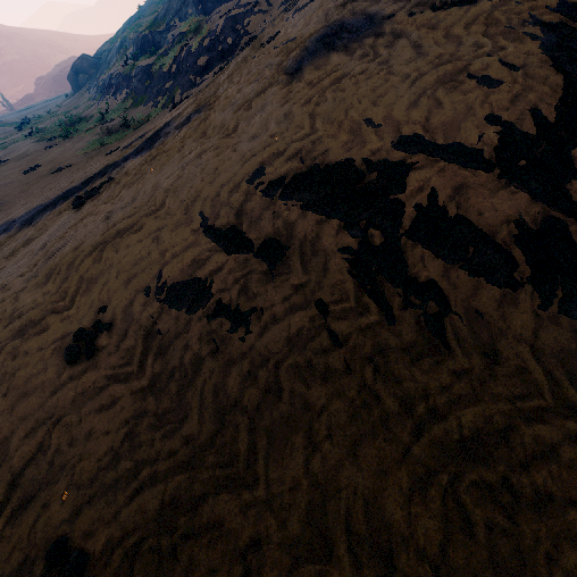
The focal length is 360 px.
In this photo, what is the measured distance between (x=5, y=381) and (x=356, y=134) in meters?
4.23

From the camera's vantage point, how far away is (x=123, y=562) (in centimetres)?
237

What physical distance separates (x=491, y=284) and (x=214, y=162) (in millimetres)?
3420

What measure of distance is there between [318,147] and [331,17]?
3.49 metres

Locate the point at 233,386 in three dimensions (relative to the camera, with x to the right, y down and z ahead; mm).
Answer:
(-419, 761, 2901)

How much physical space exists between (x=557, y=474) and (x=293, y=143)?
3.52 meters

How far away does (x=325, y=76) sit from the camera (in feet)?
15.0

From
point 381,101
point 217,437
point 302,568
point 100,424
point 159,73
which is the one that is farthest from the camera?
point 159,73

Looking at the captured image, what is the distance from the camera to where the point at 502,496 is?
1.93 m

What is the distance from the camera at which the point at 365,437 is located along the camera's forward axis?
2.38 m

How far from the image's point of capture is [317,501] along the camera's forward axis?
2236mm

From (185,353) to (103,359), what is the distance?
85 cm

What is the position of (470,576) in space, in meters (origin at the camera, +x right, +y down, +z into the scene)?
(0.90, 1.41, 1.78)

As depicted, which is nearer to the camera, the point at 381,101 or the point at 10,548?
the point at 10,548

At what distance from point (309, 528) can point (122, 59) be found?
112 ft

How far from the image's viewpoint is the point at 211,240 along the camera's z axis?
147 inches

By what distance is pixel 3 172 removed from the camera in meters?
15.4

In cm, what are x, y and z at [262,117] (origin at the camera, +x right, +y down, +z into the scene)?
(-32, -222, 466)

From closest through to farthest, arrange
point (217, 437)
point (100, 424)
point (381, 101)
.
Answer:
point (217, 437) → point (100, 424) → point (381, 101)

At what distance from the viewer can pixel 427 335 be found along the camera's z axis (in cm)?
260

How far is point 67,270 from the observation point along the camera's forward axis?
14.8 ft

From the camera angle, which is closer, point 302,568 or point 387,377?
point 302,568

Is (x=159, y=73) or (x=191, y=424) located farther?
(x=159, y=73)
